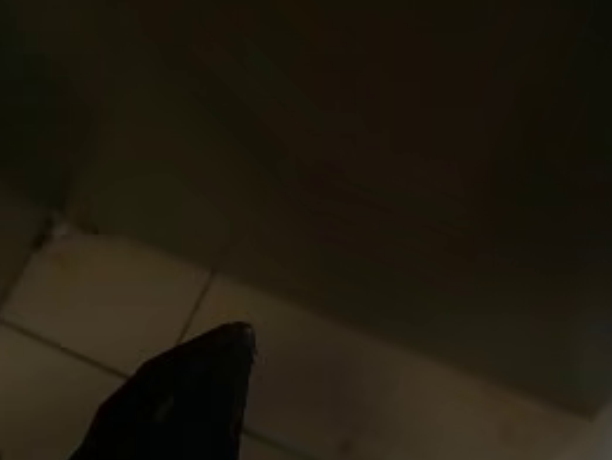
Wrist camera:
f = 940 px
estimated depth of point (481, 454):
753 millimetres.
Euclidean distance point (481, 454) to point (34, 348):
412 millimetres.
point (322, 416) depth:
800 millimetres.
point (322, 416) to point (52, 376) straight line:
248 millimetres.
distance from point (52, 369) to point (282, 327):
209 millimetres.
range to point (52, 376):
873 millimetres.
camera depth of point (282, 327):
835 millimetres.
